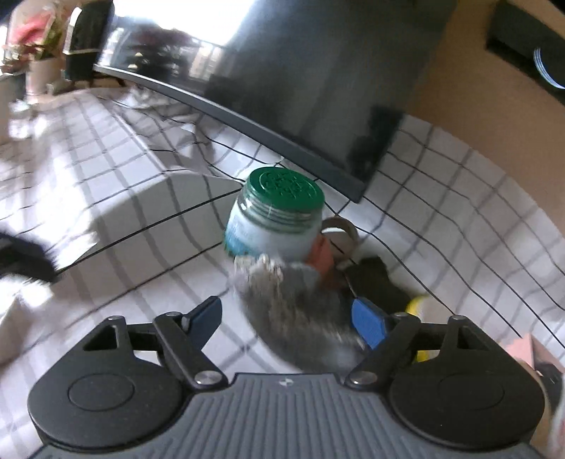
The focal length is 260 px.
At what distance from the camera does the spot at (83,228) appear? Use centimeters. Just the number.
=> 17.9
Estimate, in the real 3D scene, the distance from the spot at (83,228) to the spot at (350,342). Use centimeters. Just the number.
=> 23.9
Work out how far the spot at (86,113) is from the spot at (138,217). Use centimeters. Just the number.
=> 28.3
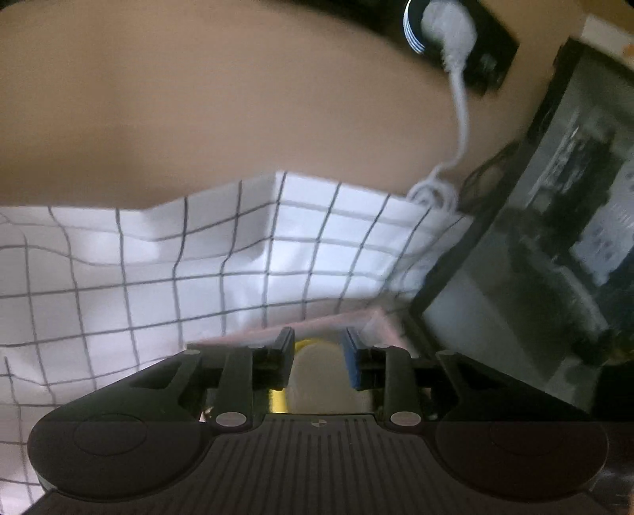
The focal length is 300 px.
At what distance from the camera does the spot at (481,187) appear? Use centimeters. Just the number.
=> 35.9
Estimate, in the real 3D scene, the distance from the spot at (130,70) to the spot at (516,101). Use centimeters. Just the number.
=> 40.1
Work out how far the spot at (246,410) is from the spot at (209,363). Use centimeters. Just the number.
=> 2.9
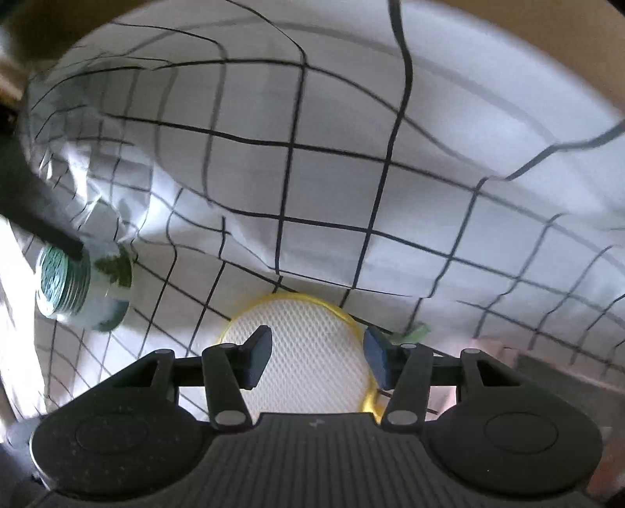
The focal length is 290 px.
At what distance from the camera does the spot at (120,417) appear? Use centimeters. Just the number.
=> 4.8
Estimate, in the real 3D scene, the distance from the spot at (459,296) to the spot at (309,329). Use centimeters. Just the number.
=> 10.0
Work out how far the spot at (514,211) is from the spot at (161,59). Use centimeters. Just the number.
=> 21.2
